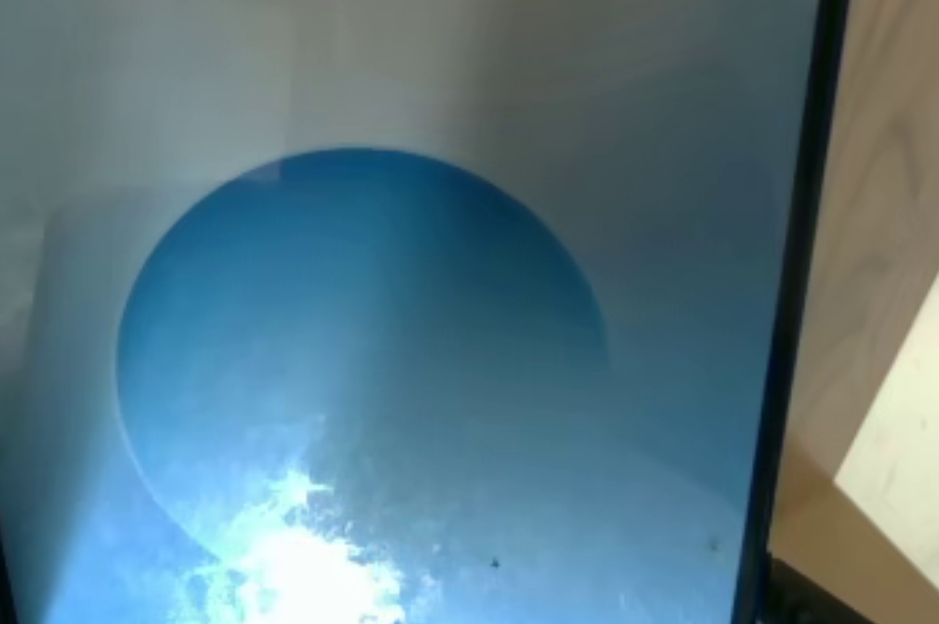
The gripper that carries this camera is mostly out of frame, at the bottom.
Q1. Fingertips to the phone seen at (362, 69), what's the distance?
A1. About 57 mm

